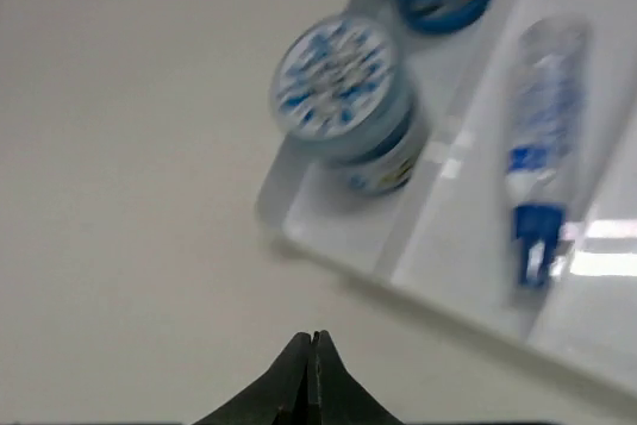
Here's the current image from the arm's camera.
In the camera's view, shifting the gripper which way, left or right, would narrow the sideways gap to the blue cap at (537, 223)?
right
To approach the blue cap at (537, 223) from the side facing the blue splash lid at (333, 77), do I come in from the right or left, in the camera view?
left
